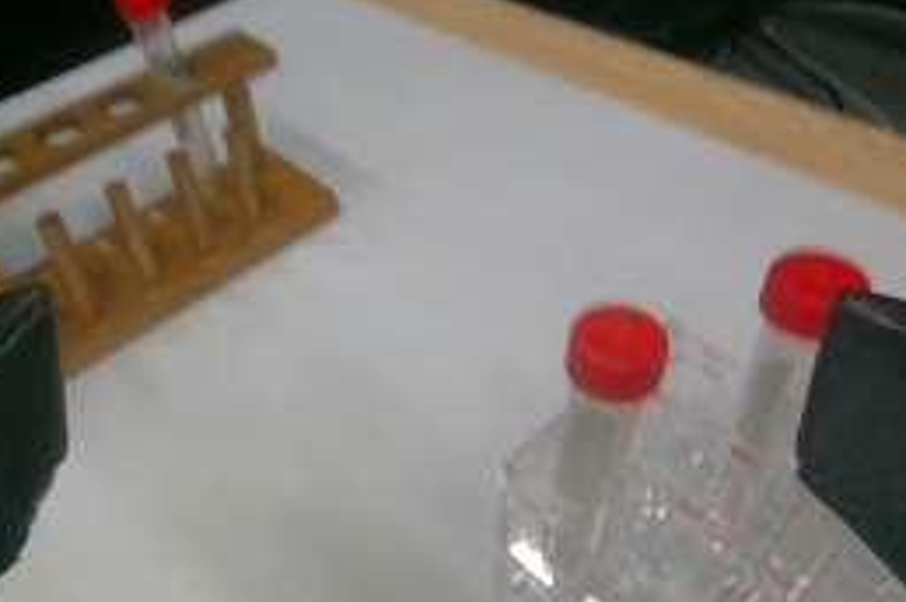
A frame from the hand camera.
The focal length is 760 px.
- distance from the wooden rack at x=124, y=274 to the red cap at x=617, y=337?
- Approx. 25.8 centimetres.
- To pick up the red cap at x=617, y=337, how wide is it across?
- Approx. 2.0 centimetres.
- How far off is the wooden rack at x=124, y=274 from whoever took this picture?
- Approx. 36.1 centimetres.
